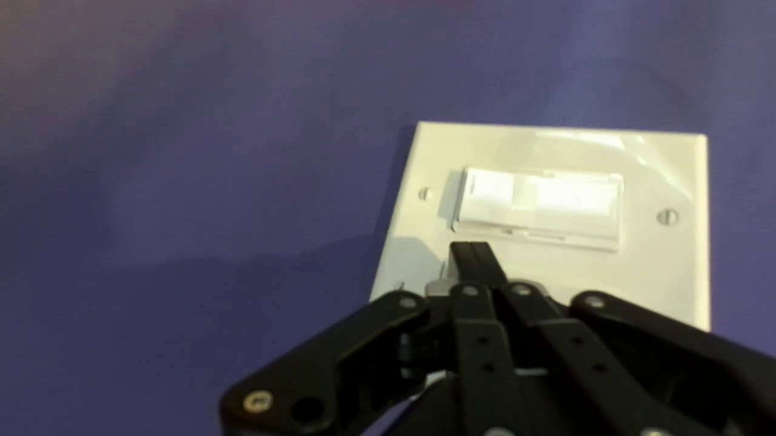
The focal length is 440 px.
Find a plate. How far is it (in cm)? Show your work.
Location: (660, 266)
Edges: (395, 205), (709, 233)
Apparent size = √((709 − 395)² + (233 − 205)²) = 315 px
Actual size ≈ 12.6 cm
Depth = focal length × actual size ÷ apparent size = 440 × 12.6 ÷ 315 = 17.6 cm
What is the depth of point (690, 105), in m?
0.203
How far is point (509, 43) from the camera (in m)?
0.239
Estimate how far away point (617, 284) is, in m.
0.169
